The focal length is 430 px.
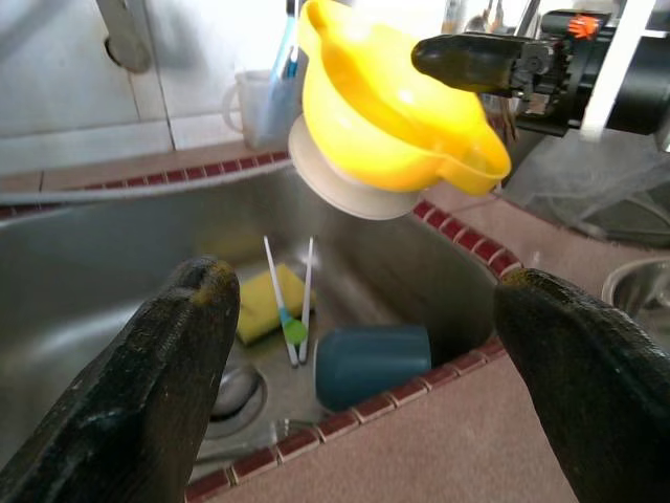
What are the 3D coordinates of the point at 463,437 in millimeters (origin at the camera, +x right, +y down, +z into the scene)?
(57, 86, 189)

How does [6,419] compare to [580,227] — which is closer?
[6,419]

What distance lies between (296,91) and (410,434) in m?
0.390

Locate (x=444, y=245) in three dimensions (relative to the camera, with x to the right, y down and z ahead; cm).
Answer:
(9.1, -0.1, 35.9)

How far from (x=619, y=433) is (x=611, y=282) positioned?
24.2 cm

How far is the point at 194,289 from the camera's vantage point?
8.1cm

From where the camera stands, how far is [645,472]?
0.194 ft

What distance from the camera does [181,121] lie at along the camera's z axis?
19.10 inches

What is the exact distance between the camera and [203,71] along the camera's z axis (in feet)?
1.549

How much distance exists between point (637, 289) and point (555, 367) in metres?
0.233

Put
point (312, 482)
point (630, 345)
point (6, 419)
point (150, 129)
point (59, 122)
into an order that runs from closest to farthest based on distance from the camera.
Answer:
point (630, 345), point (312, 482), point (6, 419), point (59, 122), point (150, 129)

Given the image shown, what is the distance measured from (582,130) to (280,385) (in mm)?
331

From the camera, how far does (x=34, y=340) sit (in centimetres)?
40.5

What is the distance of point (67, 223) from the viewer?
393 millimetres

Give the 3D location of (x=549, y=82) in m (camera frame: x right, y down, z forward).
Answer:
(0.096, -0.075, 0.191)

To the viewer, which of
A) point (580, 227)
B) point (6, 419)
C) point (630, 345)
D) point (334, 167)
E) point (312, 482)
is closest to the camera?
point (630, 345)

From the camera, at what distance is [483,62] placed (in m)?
0.199

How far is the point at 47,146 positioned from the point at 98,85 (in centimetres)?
8.2

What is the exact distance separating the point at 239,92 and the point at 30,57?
0.629 ft

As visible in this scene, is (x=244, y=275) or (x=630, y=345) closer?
(x=630, y=345)

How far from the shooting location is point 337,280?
20.16 inches

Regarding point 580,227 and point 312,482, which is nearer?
point 312,482

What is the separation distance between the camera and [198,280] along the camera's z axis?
86 millimetres
